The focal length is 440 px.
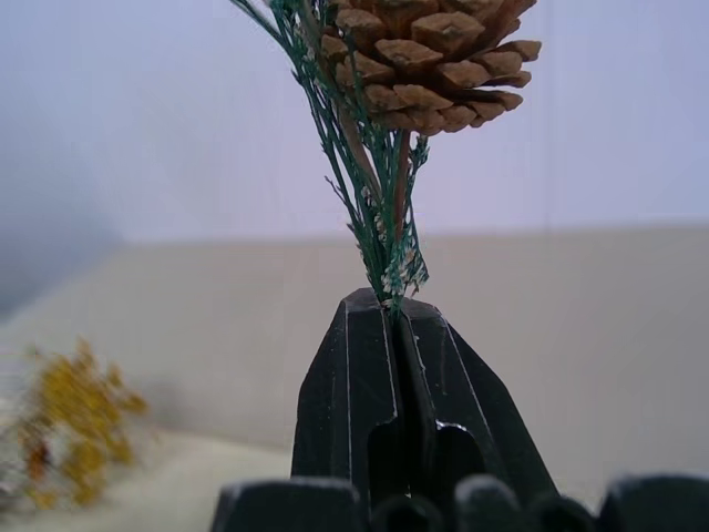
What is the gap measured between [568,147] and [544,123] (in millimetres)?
41

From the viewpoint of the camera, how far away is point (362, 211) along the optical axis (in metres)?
0.089

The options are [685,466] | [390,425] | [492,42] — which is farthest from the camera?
[685,466]

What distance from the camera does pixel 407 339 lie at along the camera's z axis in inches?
2.94

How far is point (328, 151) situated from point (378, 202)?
0.055ft

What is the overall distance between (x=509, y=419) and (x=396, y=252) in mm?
38

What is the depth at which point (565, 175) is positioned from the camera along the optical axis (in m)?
0.526

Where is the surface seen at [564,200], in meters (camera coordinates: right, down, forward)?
(0.267, -0.082, 0.541)

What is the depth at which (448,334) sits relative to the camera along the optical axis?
0.076 meters

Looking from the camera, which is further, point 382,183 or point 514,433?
point 382,183

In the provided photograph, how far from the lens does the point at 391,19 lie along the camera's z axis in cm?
7.7

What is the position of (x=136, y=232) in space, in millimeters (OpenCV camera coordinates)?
(-415, -66, 851)

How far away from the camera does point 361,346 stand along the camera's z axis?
7.2 cm

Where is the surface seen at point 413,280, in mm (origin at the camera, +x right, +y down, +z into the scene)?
(14, 3, 93)

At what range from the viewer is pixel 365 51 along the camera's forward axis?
0.081 metres

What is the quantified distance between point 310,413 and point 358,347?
14mm

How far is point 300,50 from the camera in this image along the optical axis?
0.290 ft

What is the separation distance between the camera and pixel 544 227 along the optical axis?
1.868 feet

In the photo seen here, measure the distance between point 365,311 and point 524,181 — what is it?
525mm

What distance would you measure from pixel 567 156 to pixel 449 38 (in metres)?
0.508

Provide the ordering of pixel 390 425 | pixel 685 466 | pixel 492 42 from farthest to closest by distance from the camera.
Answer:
1. pixel 685 466
2. pixel 492 42
3. pixel 390 425

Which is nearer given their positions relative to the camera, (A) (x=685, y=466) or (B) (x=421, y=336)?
(B) (x=421, y=336)
